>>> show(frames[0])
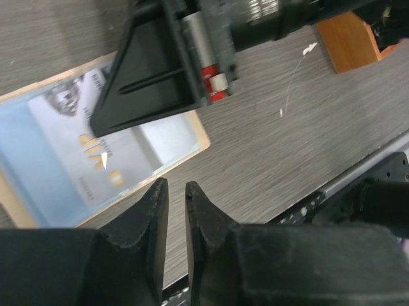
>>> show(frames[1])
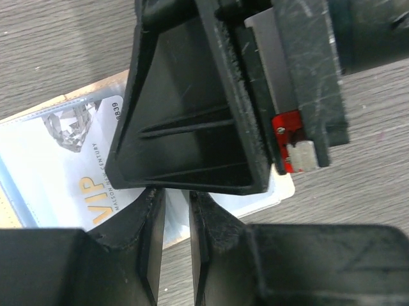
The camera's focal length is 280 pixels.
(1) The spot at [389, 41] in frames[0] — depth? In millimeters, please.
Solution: Roughly 309 mm.
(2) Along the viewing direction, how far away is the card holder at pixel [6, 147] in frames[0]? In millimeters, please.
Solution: Roughly 167 mm.
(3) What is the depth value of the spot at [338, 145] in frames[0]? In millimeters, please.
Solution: The spot at [338, 145] in frames[0] sits about 343 mm away.
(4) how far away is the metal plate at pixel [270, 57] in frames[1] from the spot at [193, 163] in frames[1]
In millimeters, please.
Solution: Somewhere around 52 mm.
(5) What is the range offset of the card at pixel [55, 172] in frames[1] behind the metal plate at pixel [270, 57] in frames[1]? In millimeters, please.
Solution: About 68 mm further away.
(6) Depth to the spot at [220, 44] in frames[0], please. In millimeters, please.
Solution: It's roughly 145 mm from the lens.
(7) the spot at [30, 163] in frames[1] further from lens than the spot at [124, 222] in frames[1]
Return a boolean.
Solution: True
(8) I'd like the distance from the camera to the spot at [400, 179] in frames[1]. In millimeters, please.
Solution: Close to 192 mm.
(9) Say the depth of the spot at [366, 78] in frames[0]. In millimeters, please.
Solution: Estimated at 378 mm.
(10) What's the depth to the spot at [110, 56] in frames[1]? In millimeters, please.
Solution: It's roughly 147 mm from the lens.
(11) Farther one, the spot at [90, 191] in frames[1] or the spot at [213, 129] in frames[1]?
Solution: The spot at [90, 191] in frames[1] is deeper.
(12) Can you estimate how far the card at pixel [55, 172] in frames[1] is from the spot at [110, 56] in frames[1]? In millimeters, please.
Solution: Estimated: 70 mm.
